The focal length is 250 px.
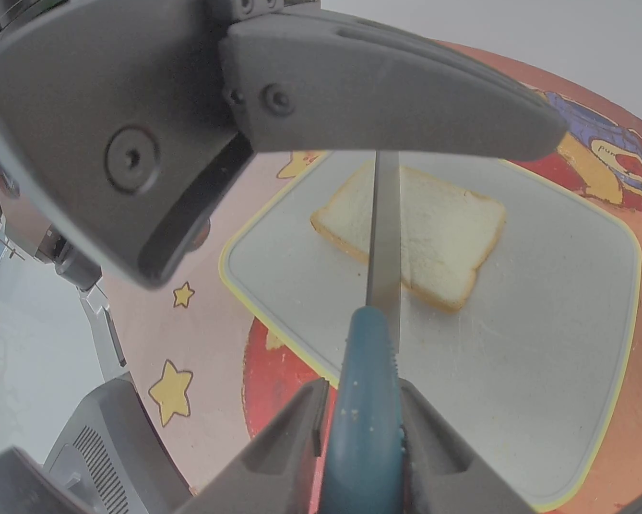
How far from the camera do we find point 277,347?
14.0cm

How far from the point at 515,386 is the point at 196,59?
16.7 centimetres

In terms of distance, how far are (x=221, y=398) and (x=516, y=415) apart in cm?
16.0

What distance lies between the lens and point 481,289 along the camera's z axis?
0.394 feet

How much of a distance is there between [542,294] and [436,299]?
0.216 feet

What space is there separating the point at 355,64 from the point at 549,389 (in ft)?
0.513

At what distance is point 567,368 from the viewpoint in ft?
0.278

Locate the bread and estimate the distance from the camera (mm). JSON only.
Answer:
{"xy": [437, 238], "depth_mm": 134}

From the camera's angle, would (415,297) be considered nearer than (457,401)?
No

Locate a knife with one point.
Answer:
(377, 336)

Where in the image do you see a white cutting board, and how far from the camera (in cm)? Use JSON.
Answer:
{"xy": [552, 347], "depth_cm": 9.3}

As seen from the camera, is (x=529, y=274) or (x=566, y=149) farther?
(x=566, y=149)

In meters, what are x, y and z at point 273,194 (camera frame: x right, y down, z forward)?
(-0.039, -0.051, 0.201)

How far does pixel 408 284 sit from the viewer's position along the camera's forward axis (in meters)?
0.130

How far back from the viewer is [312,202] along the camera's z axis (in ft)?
0.601

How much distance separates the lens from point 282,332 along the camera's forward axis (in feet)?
0.465

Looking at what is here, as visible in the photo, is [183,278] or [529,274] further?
[183,278]

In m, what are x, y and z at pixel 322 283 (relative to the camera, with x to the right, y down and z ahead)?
(0.001, 0.016, 0.149)

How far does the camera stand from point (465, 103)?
37mm

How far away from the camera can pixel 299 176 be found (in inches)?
7.95
